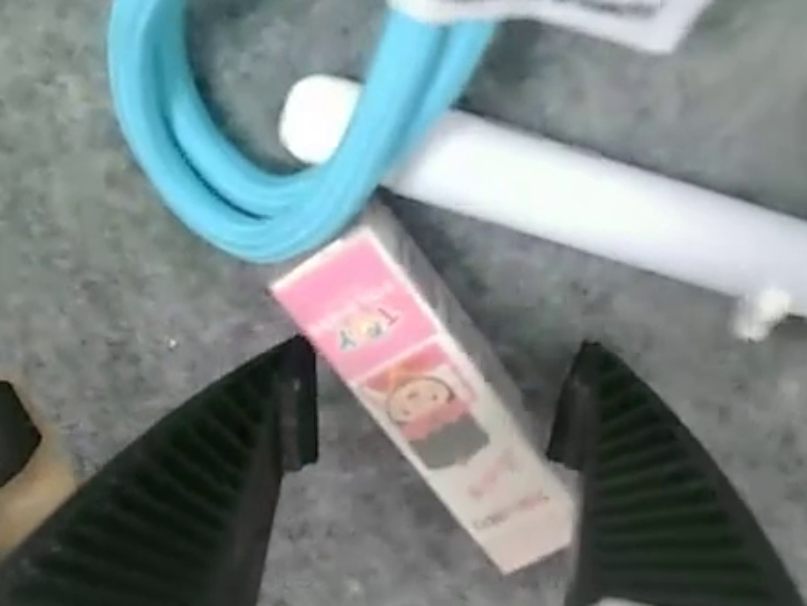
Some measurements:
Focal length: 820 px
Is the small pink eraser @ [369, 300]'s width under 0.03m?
Yep

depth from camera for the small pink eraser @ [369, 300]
It's 105mm away.

